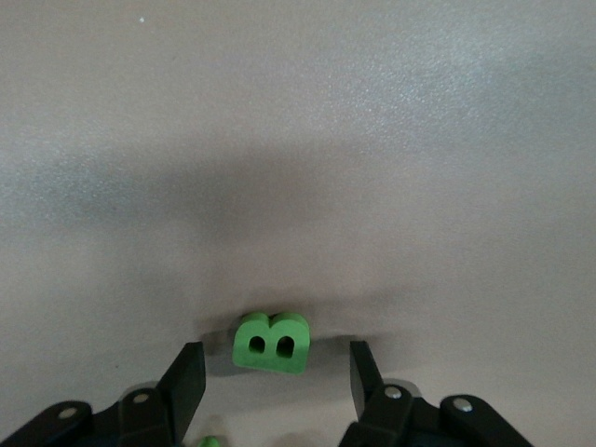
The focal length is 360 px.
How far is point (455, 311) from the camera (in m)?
0.15
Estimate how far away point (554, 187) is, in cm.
14.2
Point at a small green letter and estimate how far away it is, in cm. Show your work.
Pixel: (274, 344)
Edges: (235, 335), (308, 345)
Apparent span = √((308 − 235)² + (345 − 335)²) = 74 px
Real span ≈ 2.9 cm
Depth = focal length × real span ÷ apparent span = 360 × 2.9 ÷ 74 = 14.1 cm
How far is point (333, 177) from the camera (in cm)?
14.0
